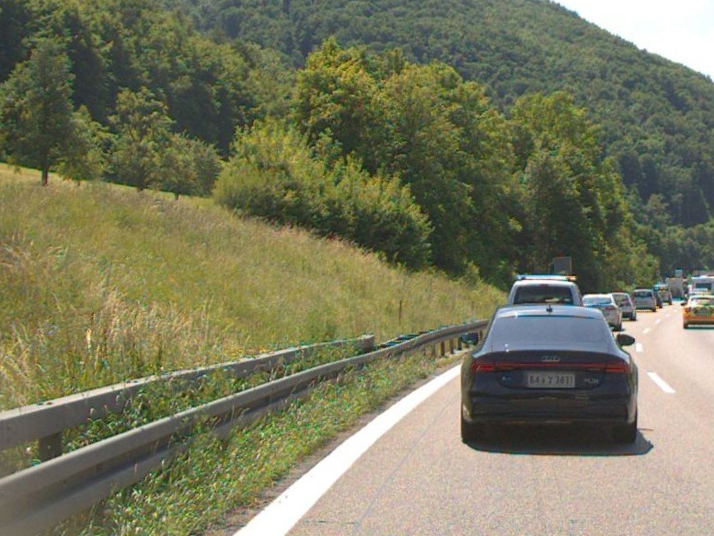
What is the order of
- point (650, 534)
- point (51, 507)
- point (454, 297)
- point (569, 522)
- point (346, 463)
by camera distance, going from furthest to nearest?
point (454, 297), point (346, 463), point (569, 522), point (650, 534), point (51, 507)

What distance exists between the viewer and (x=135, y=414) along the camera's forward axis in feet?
31.9

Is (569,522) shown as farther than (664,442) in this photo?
No

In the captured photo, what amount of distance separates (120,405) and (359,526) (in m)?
1.71

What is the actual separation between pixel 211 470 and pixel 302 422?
12.4 ft

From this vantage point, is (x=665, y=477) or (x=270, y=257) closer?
(x=665, y=477)

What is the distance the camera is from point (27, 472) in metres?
7.27

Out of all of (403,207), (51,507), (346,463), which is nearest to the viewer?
(51,507)

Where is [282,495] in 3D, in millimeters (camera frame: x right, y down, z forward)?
(-554, 1640, 11320)

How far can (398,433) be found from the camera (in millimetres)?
16659

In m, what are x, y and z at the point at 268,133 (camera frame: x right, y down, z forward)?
(-4.48, -6.57, 77.21)

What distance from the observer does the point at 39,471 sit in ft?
27.2

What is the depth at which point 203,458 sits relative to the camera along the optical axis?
9657mm

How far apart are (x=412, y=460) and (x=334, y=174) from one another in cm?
6592

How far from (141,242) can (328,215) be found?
40081 millimetres

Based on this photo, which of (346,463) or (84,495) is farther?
(346,463)

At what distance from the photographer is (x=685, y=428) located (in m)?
17.1

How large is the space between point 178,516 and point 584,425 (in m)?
6.82

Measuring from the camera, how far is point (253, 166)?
75034 mm

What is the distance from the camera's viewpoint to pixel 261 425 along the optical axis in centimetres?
1172

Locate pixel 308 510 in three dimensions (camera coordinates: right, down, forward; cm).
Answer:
(-34, 165, 1069)

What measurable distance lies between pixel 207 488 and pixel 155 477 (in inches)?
13.8

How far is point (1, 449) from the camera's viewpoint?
24.6ft
